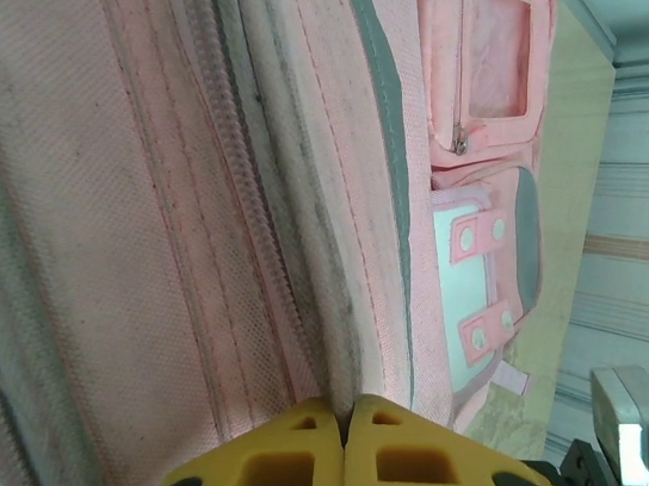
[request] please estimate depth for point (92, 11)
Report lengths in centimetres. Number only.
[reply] 7.4
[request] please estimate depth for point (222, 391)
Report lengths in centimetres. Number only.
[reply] 9.5
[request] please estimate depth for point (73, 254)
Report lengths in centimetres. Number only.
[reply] 7.8
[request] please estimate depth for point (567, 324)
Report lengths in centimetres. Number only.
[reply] 60.5
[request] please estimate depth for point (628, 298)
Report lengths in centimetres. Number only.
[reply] 61.8
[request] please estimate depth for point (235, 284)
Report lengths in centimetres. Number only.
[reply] 9.2
